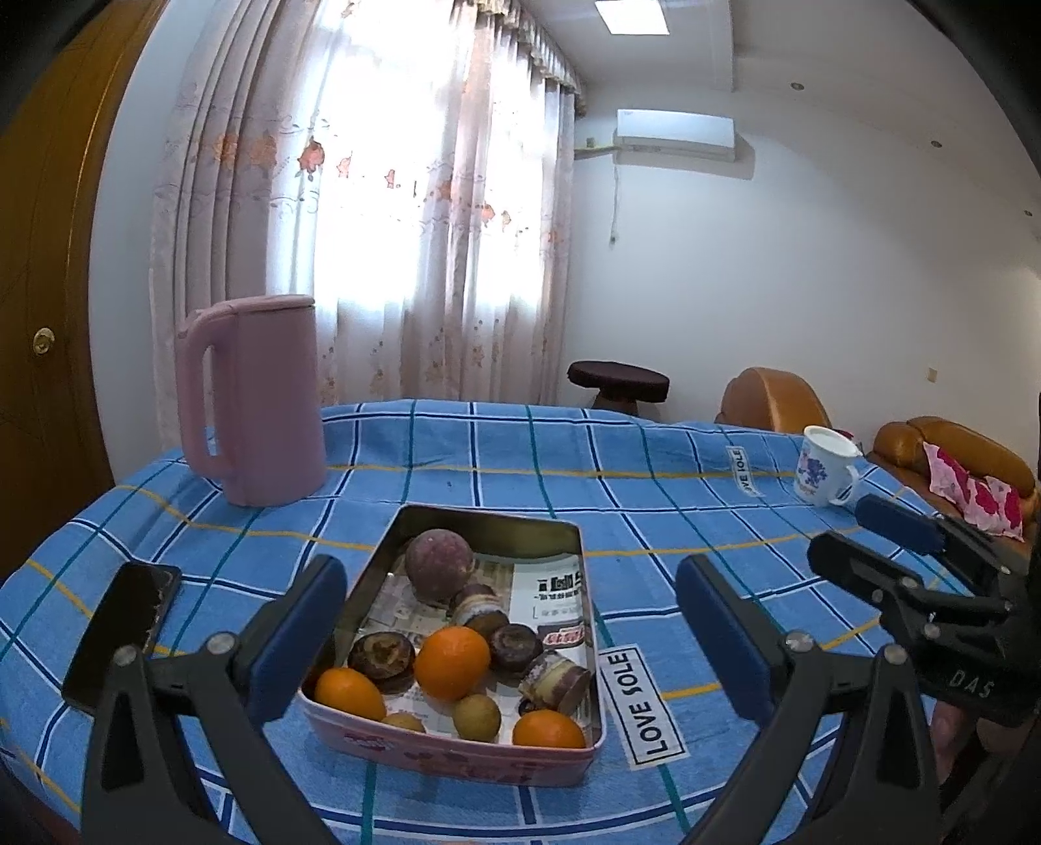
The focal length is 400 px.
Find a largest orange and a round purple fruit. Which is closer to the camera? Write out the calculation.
Largest orange: at (453, 663), depth ~ 18.7 cm
Round purple fruit: at (440, 564), depth ~ 26.6 cm
Compare the depths: 18.7 < 26.6
Closer: largest orange
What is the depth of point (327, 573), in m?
0.094
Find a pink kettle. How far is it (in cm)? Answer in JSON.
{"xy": [257, 403], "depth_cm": 33.7}
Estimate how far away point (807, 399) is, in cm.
126.0
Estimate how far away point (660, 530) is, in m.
0.394
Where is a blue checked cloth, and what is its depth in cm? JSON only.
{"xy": [651, 494], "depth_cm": 46.5}
